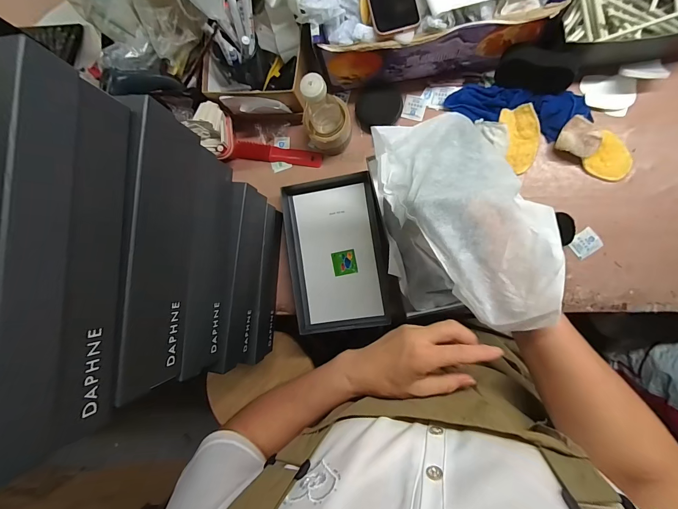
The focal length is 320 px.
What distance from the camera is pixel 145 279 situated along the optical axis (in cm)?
32.2

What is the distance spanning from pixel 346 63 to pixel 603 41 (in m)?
0.43

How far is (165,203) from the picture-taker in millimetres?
349

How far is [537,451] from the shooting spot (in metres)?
0.24

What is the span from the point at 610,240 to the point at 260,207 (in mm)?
642

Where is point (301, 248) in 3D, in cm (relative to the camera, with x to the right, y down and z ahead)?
(-8.0, -1.3, 67.2)

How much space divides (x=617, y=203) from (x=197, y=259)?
2.365ft

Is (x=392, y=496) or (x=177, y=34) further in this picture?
(x=177, y=34)

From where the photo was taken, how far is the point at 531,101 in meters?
0.58

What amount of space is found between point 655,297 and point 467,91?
508 millimetres

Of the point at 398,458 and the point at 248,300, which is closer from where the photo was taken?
the point at 398,458

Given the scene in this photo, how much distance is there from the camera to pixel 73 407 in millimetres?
252

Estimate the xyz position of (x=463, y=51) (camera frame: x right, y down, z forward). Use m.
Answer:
(0.221, -0.359, 0.561)

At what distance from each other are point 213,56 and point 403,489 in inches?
29.06

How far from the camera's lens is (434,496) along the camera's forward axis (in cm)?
22.1

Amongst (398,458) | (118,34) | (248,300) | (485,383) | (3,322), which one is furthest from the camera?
(118,34)

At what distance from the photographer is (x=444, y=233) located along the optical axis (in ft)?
1.13

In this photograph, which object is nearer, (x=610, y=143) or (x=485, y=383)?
(x=485, y=383)

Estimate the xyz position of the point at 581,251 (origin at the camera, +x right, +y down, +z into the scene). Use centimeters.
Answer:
(44.7, -0.5, 58.3)

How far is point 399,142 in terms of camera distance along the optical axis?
43.3 centimetres

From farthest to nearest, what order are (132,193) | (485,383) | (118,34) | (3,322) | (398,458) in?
(118,34) > (485,383) > (132,193) > (398,458) > (3,322)

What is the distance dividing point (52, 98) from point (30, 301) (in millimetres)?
147

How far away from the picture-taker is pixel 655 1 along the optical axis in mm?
490
